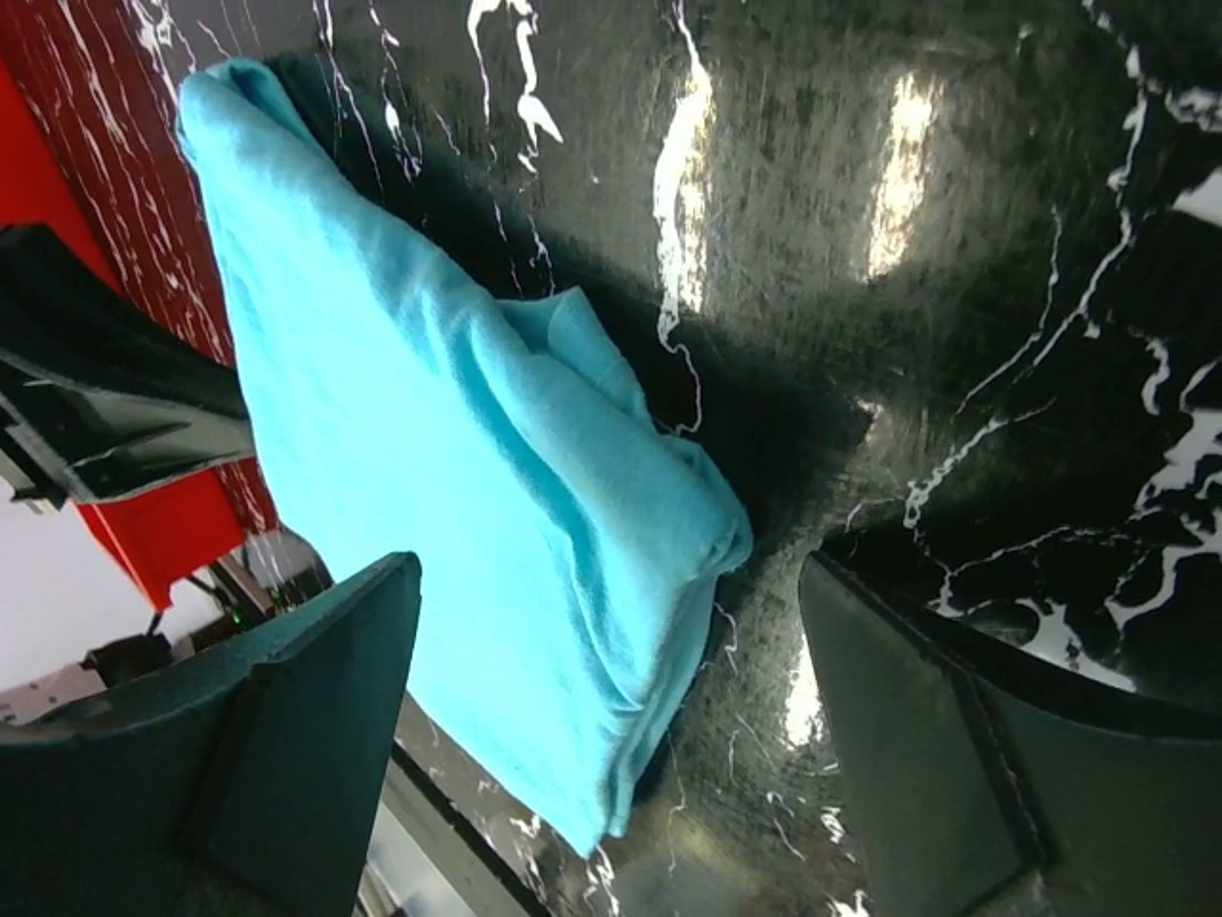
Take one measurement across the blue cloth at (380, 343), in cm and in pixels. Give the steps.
Physical size ≈ 22.8 cm
Edge pixels: (183, 87), (670, 719)
Size in the image = √((670 - 183)² + (719 - 87)²) = 798 px
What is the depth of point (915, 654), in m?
0.093
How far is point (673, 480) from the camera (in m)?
0.138
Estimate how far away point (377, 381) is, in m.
0.203
